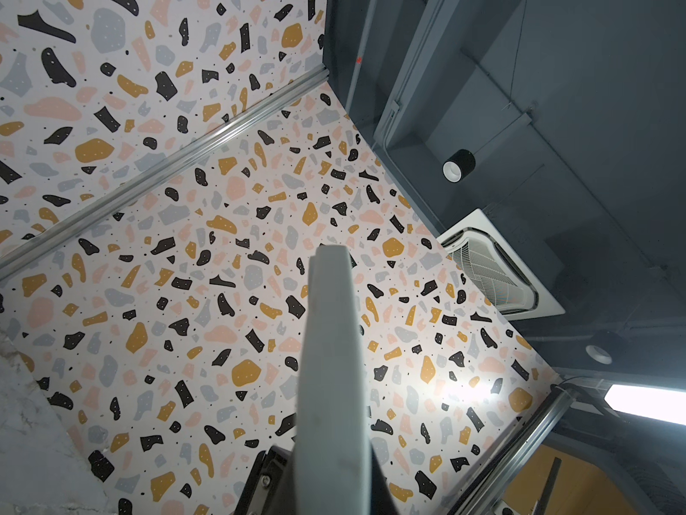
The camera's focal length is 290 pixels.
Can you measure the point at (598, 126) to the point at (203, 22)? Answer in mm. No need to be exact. Approx. 2676mm.
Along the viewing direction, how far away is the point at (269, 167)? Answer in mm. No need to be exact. Approx. 793mm.
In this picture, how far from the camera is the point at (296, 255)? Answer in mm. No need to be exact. Approx. 770mm.
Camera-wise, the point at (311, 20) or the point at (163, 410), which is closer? The point at (163, 410).
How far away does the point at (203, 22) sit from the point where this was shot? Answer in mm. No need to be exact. Approx. 532mm.
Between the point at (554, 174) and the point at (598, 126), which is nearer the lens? The point at (598, 126).
